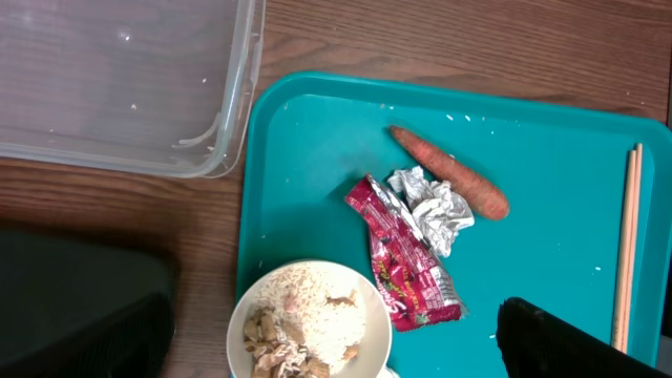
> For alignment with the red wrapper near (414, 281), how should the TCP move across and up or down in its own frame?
right 6.2 cm, then down 11.3 cm
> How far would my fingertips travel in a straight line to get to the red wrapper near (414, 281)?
19.2 cm
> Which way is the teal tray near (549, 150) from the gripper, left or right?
right
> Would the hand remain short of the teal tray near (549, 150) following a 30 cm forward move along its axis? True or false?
false
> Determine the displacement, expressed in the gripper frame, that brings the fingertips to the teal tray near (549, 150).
right 20.1 cm, then down 3.4 cm, then forward 23.4 cm
